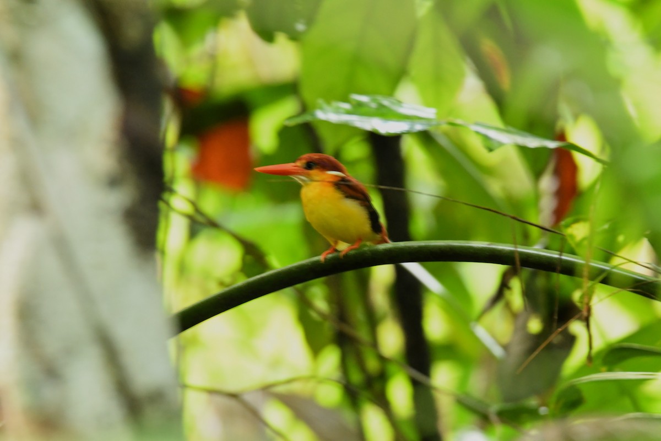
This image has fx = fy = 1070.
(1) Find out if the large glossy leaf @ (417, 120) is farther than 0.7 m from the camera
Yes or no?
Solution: no
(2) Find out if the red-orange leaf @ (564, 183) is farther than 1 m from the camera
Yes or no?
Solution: no
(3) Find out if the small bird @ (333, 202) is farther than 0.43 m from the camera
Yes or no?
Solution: yes
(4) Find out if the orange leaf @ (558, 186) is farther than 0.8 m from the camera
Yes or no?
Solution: no
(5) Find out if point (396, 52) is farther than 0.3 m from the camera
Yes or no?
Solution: yes
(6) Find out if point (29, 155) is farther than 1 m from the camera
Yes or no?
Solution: no
